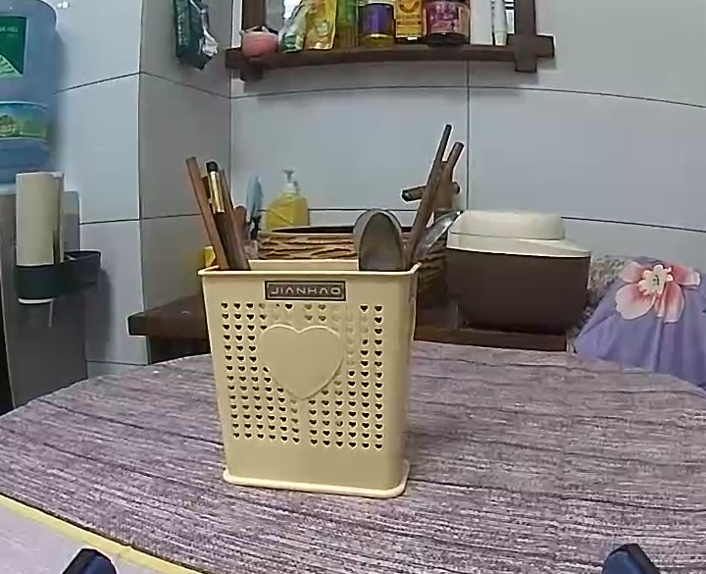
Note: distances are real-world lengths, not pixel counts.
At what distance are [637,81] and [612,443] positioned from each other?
1.07m

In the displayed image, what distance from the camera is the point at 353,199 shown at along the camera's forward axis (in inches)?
56.36

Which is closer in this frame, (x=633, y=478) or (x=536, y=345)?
(x=633, y=478)

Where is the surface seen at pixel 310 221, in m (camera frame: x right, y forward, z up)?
(-0.103, 1.462, 0.161)

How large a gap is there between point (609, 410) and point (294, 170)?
1.07 m

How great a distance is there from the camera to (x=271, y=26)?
56.56 inches

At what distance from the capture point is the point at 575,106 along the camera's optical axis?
4.184 feet

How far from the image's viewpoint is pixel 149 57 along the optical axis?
1118 millimetres

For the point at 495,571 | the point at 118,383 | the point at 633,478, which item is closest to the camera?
the point at 495,571

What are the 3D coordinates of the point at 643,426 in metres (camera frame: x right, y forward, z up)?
(0.267, 0.496, -0.120)

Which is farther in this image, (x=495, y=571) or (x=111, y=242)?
(x=111, y=242)

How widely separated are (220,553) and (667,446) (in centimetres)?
37.2

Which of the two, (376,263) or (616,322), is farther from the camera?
(616,322)

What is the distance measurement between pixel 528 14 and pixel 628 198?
0.48m

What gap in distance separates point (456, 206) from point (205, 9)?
73.8 cm

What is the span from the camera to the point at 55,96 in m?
1.13

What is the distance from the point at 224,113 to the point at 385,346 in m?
1.22

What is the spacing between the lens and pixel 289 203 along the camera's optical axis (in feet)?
4.59

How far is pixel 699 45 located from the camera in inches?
46.22

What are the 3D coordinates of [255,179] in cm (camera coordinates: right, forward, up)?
(-23.5, 144.6, 26.6)

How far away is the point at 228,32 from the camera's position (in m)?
1.43

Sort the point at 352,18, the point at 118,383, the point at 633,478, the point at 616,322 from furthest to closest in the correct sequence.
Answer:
the point at 352,18, the point at 616,322, the point at 118,383, the point at 633,478

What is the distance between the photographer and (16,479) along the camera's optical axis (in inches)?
15.96
